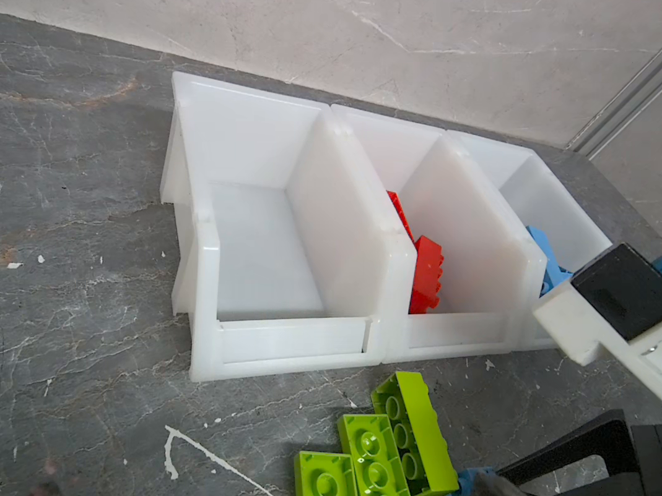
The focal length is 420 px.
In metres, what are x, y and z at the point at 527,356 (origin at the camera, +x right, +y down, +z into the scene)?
(0.165, 0.089, 0.380)

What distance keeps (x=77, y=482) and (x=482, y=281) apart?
0.976ft

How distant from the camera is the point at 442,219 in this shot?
0.381 metres

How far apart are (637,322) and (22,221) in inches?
12.64

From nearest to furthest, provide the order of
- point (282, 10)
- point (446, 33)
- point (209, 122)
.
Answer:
point (209, 122), point (282, 10), point (446, 33)

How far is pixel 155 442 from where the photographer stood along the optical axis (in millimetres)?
198

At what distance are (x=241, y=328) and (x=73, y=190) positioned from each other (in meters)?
0.163

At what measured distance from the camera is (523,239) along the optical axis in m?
0.325

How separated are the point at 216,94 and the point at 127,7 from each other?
0.767 feet

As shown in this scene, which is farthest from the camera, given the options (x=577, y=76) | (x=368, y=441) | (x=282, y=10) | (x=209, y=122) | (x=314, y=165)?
(x=577, y=76)

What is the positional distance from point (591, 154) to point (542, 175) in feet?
1.635

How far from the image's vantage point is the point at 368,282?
0.261m

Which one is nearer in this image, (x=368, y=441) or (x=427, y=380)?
(x=368, y=441)

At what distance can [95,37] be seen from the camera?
15.46 inches

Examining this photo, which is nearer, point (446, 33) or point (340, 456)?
point (340, 456)

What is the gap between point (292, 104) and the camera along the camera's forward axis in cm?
31.3

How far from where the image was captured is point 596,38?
0.682m

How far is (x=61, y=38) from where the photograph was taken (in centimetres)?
37.0

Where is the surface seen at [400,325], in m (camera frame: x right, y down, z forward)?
(0.041, 0.045, 0.262)

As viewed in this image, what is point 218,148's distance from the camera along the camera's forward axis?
1.028ft

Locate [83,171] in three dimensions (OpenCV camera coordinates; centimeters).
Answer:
(-18.1, -5.3, 28.6)

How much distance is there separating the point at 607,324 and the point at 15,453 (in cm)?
26.3

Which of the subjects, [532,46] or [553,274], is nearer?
[553,274]
